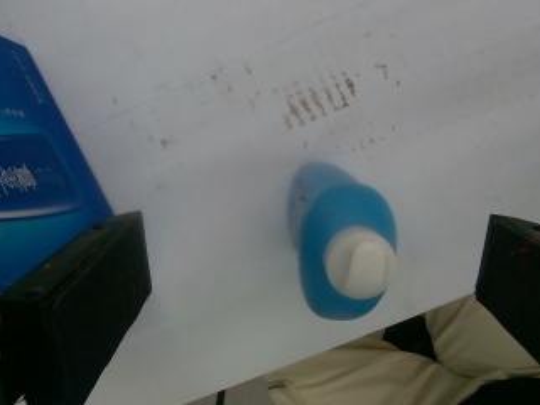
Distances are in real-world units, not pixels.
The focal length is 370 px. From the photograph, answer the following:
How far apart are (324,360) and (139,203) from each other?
0.35 m

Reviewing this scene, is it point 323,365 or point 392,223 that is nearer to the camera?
point 392,223

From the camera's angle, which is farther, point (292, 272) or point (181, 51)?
point (292, 272)

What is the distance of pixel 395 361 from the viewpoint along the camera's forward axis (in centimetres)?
53.3

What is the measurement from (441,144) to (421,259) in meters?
0.12

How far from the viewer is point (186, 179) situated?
347 mm

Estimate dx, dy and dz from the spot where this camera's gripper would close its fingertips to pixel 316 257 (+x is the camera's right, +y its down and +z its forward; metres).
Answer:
(0.012, 0.020, 0.073)

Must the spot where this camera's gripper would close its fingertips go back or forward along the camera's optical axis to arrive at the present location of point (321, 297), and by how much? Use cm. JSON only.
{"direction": "forward", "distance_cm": 8.1}

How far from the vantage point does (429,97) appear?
1.118ft

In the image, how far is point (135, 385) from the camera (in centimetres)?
38.3

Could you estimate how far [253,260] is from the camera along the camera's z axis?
14.31 inches

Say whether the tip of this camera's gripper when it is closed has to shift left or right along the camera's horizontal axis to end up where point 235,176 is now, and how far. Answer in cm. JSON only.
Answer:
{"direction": "left", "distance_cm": 4.4}

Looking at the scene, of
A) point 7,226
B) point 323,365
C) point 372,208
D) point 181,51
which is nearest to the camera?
point 372,208

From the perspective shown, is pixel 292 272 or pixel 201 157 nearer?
pixel 201 157

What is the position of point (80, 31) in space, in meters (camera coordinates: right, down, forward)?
(-0.167, -0.151, 0.324)

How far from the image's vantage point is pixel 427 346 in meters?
0.57

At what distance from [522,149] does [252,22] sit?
285 millimetres

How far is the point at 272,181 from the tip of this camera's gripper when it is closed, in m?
0.24

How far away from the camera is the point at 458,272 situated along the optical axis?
1.223 ft

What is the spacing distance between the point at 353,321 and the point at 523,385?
255 millimetres

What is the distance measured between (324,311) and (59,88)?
0.30m

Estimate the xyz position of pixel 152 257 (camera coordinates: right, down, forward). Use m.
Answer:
(-0.114, 0.054, 0.359)

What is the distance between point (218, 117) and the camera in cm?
33.8

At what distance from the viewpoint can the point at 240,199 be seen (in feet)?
1.16

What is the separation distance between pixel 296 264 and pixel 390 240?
0.19m

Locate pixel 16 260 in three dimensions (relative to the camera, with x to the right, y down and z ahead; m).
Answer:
(-0.148, 0.034, 0.214)

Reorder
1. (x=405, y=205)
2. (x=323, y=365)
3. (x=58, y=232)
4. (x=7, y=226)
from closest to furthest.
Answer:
(x=7, y=226) < (x=58, y=232) < (x=405, y=205) < (x=323, y=365)
